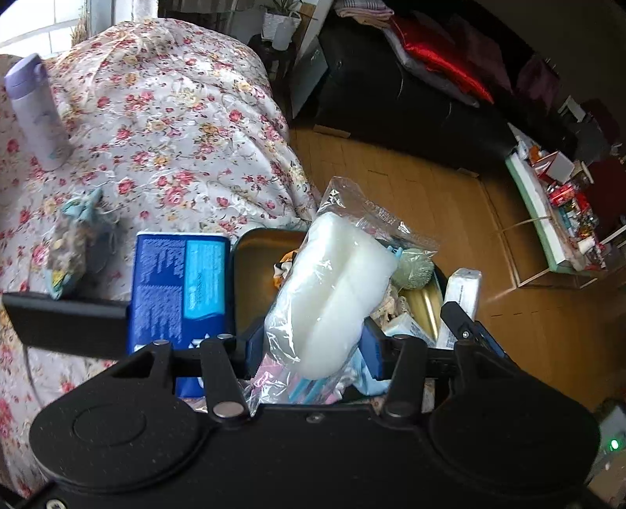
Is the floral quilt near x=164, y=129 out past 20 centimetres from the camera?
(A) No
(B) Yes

(B)

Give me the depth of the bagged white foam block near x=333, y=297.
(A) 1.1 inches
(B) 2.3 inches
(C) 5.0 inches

(C)

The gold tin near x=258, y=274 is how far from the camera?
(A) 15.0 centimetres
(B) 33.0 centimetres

(B)

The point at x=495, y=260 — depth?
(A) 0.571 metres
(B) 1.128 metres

(B)

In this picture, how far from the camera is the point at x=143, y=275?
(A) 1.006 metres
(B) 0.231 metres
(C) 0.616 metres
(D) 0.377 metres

(B)

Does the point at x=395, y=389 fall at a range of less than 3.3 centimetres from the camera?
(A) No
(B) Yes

(A)

